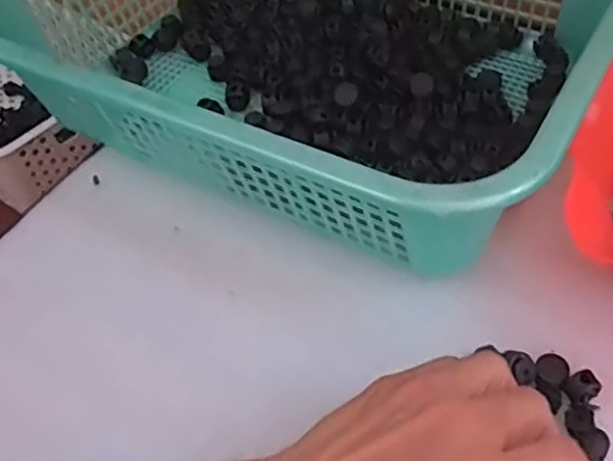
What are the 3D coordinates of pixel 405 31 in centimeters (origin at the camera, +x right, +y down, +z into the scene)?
(7.5, -15.1, 51.6)

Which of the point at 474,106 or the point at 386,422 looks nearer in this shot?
the point at 386,422

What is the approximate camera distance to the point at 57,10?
1.684ft

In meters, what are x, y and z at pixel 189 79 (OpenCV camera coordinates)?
(-0.087, -0.113, 0.524)

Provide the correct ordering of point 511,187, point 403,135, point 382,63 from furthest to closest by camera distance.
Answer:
point 382,63
point 403,135
point 511,187

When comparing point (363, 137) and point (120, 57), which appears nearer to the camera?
point (363, 137)

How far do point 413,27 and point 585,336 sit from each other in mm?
276

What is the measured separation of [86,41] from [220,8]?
0.11m

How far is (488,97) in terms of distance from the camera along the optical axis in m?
0.46

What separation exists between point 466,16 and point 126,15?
10.56 inches

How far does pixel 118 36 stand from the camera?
0.56m

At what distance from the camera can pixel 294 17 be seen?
1.762ft

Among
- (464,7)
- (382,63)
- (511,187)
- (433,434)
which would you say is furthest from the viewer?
(464,7)

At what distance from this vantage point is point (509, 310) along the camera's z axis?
1.238 ft

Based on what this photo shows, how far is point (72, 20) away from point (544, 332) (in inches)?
15.62

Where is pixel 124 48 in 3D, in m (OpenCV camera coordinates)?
(-0.139, -0.141, 0.546)

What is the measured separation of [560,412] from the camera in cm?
32.9

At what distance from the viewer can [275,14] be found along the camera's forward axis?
1.787 ft

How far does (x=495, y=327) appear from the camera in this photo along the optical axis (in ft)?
1.25

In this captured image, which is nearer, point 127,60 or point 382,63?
point 382,63

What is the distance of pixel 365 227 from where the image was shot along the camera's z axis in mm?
372

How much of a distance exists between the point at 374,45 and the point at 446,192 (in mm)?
223

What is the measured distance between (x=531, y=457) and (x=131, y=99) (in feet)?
0.86
